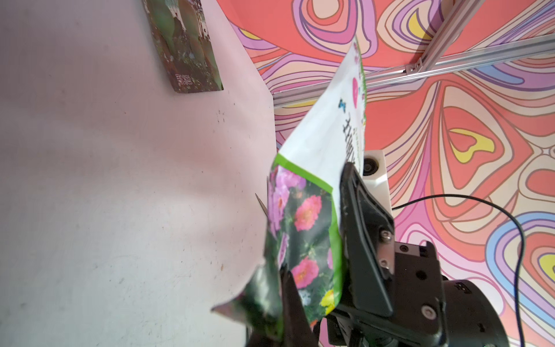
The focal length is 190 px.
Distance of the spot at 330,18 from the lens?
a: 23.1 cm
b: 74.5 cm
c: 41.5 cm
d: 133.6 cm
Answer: c: 41.5 cm
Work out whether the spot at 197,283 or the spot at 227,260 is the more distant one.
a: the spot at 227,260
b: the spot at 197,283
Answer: a: the spot at 227,260
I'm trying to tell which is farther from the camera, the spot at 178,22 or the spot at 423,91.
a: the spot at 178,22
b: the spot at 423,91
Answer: b: the spot at 423,91
